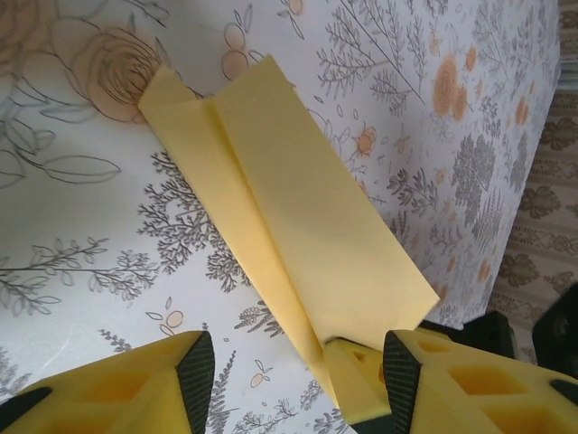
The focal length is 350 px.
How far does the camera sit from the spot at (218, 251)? 0.150 m.
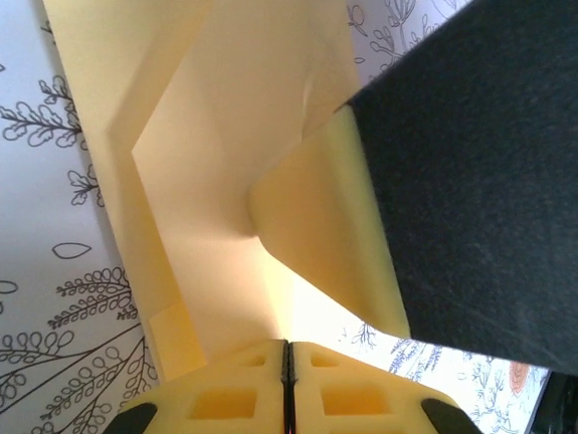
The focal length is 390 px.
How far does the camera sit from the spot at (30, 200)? 0.074 m.
